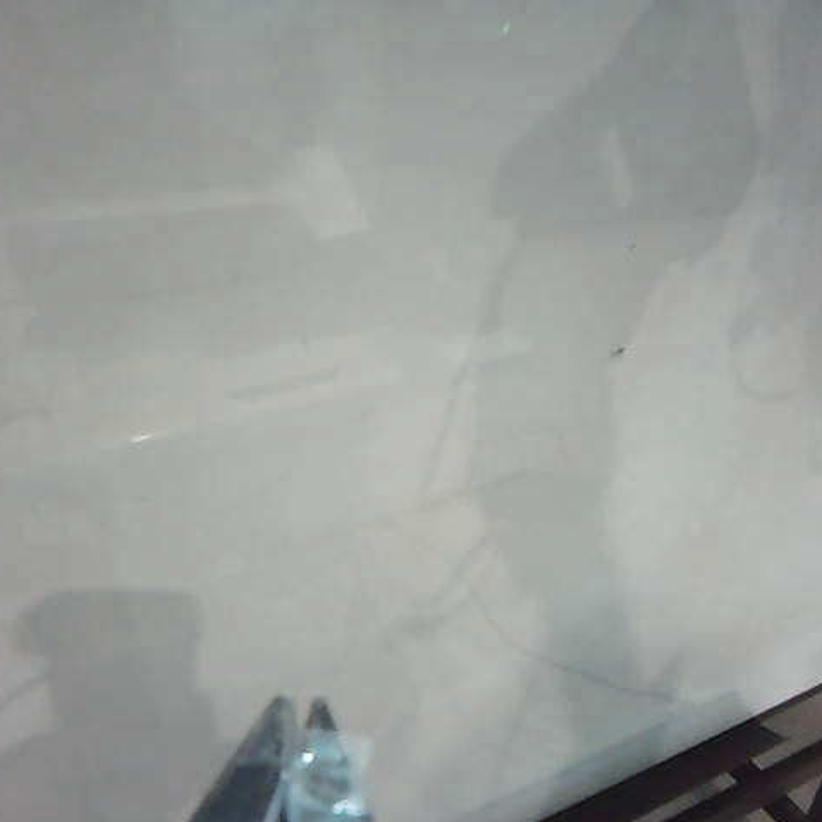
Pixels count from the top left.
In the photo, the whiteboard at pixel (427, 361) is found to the right of the gripper.
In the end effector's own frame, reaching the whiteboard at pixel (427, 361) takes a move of 3.4 cm to the right, 9.8 cm down and 31.5 cm forward.
